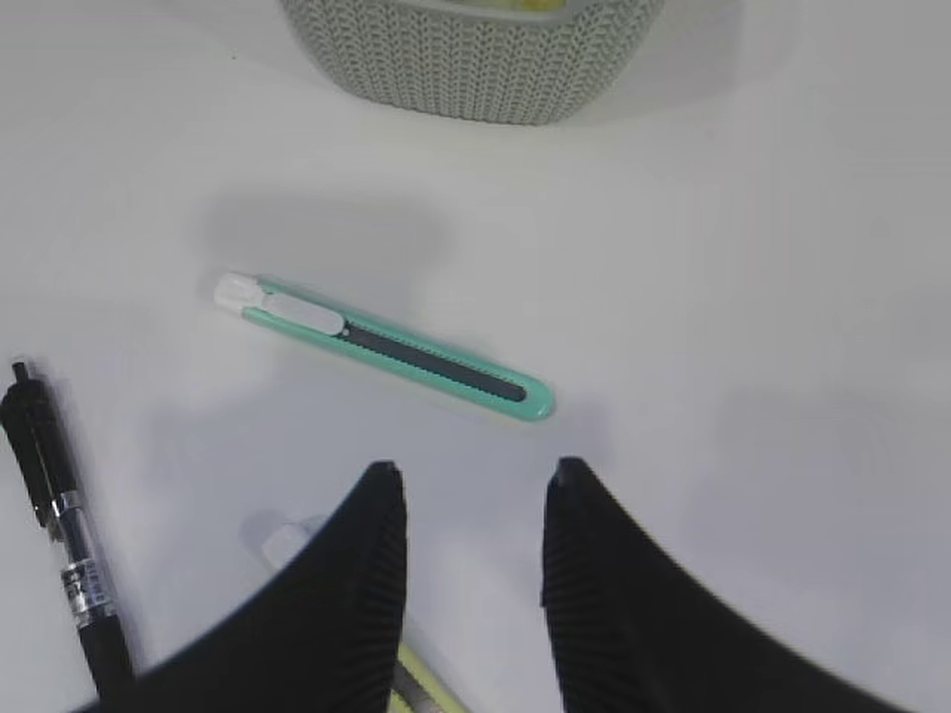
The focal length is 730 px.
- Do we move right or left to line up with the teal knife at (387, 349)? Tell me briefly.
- Hmm, left.
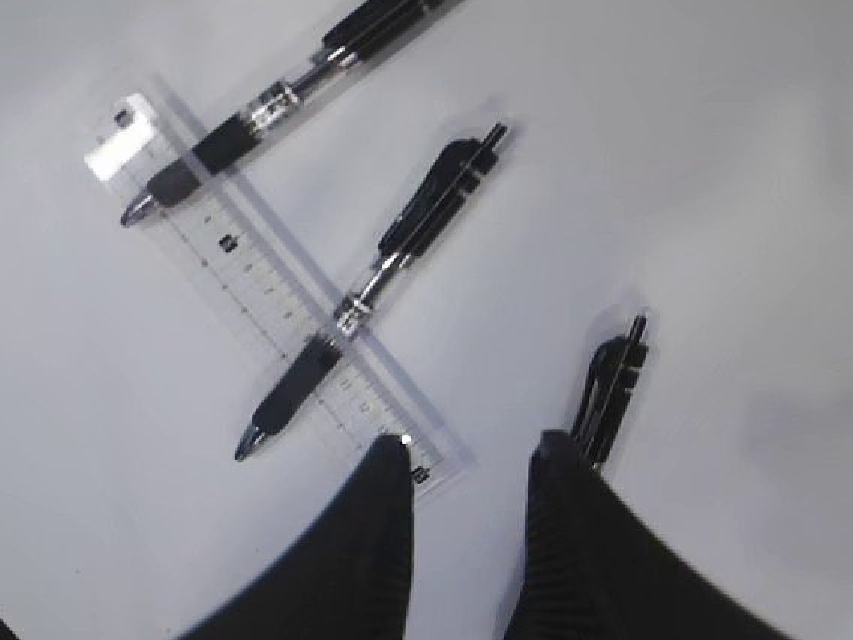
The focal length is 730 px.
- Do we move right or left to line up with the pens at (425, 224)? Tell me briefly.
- Hmm, left.
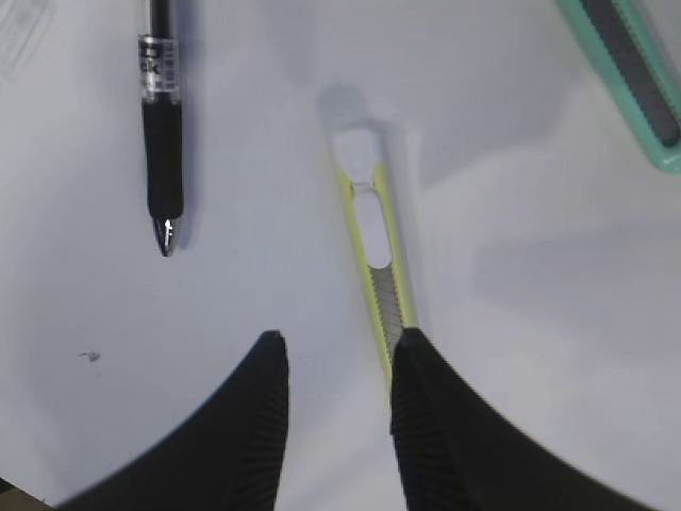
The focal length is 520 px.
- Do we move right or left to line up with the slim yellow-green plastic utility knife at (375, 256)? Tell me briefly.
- Hmm, right.
